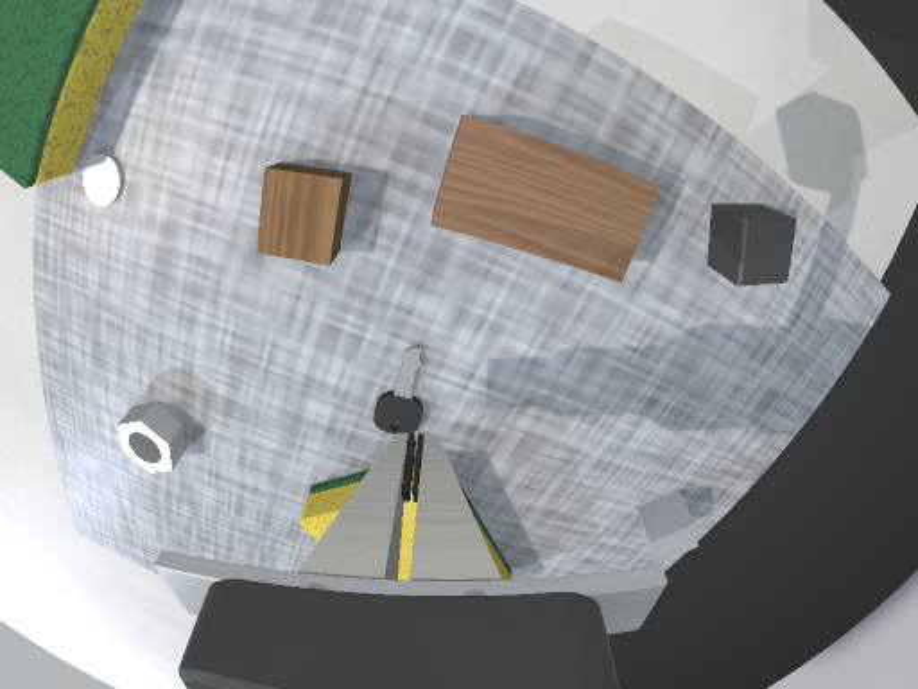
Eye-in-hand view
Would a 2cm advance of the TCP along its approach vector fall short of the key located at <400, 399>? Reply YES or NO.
YES

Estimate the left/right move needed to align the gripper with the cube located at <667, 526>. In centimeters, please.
12.6cm right

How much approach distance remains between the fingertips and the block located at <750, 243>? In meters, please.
0.014m

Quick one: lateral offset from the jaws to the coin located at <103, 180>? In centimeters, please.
13.2cm left

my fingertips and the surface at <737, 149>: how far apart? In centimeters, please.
16.4cm

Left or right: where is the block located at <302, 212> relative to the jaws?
Left

